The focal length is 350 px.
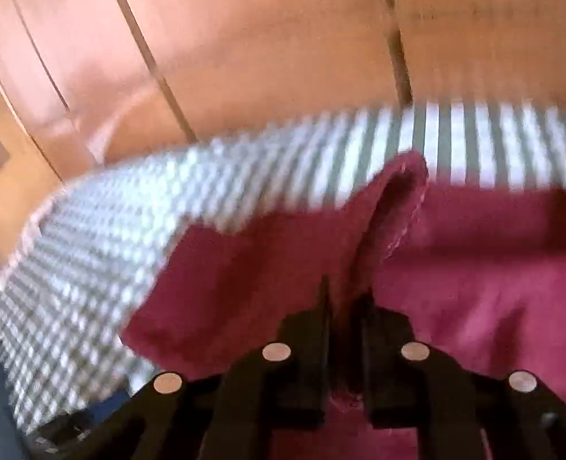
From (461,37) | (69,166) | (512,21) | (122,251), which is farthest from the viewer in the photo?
(69,166)

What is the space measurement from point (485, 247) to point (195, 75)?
46.6cm

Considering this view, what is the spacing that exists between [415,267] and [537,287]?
86mm

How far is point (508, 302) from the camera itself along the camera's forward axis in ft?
0.585

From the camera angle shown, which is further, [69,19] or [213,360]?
[69,19]

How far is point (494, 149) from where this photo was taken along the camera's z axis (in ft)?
0.982

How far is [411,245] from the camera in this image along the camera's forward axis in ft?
0.863

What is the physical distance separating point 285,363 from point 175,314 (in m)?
0.275

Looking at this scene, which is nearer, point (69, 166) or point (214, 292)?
point (214, 292)

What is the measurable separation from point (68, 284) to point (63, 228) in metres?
0.179

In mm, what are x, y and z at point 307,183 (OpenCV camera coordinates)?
(27, -50, 377)

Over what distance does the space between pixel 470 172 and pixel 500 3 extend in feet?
0.619

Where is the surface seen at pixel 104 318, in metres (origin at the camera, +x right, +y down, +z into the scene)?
(-0.211, 0.106, 0.365)

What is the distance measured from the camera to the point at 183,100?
0.547 m

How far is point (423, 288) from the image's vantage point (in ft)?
0.705

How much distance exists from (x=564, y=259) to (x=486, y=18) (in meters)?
0.262

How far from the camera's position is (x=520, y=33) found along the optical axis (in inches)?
10.41

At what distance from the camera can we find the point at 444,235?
0.849ft

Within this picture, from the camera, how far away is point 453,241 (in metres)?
0.254

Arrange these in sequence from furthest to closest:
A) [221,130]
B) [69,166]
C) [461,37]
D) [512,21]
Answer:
[69,166] > [221,130] > [461,37] > [512,21]

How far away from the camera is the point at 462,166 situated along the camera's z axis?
11.86 inches

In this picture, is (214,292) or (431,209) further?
(214,292)

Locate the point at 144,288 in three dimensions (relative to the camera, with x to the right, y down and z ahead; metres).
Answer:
(-0.158, 0.068, 0.373)
